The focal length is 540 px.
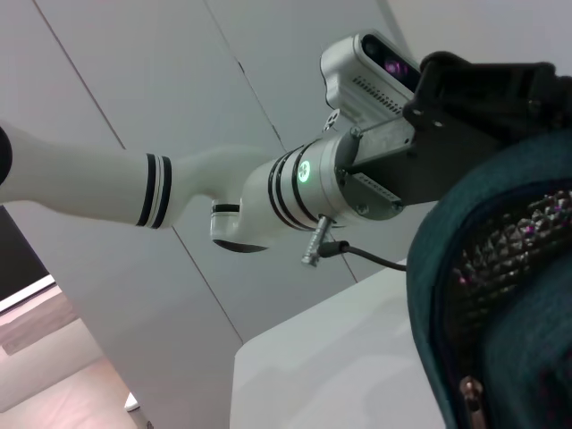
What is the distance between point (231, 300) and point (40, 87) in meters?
0.710

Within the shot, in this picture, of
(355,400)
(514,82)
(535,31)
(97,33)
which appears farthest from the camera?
(97,33)

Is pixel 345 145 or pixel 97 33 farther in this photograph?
pixel 97 33

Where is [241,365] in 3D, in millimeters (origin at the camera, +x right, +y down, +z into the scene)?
(-56, 165, 602)

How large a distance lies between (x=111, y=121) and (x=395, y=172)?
3.792 feet

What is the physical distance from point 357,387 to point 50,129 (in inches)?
44.08

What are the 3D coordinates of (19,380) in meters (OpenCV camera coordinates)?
(-1.542, 0.928, 3.088)

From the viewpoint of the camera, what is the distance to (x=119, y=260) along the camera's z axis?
4.747ft

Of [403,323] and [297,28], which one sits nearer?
[403,323]

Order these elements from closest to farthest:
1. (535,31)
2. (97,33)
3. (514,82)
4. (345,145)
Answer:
(514,82), (345,145), (535,31), (97,33)

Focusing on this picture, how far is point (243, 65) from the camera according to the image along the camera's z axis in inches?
51.06

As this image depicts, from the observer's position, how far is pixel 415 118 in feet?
0.785

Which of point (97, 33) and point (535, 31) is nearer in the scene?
point (535, 31)

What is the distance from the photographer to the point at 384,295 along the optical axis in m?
0.602

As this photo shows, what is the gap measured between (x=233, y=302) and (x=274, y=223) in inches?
43.84

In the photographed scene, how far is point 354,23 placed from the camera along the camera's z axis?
1.269m

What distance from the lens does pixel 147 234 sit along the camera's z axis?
1.428 metres

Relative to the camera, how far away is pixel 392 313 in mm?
555

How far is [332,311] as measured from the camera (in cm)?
62.5

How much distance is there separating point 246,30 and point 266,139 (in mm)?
259

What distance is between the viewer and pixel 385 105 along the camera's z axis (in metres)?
0.349

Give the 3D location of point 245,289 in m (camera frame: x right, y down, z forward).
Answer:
(-0.127, 0.198, 1.467)

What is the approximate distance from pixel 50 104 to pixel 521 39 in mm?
1037
